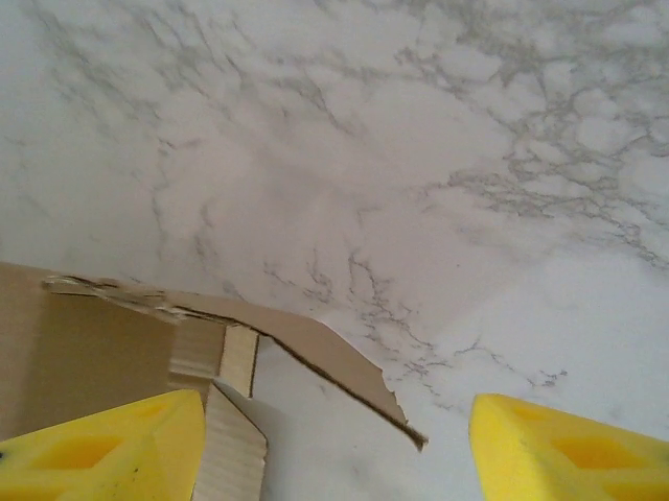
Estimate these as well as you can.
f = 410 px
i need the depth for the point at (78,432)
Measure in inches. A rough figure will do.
3 inches or so.

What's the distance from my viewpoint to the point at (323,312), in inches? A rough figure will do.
The camera is 10 inches from the point at (323,312).

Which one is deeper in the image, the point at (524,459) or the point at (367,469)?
Farther: the point at (367,469)

